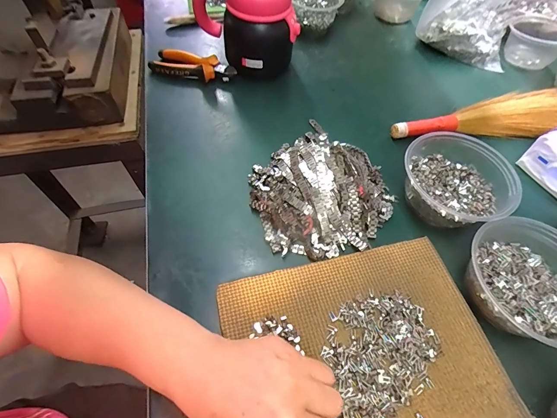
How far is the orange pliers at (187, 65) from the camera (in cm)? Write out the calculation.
Edge pixels: (148, 62), (237, 73)
Physical span across the view: about 15.8 cm
Apparent span = sqrt((237 - 148)^2 + (73 - 62)^2) = 90 px
Focal length: about 310 px
Depth = focal length * physical span / apparent span = 310 * 15.8 / 90 = 54.4 cm
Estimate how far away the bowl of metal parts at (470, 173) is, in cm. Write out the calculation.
Edge pixels: (404, 185), (521, 185)
Physical span across the view: about 15.3 cm
Apparent span = 521 - 404 = 117 px
Depth = focal length * physical span / apparent span = 310 * 15.3 / 117 = 40.5 cm
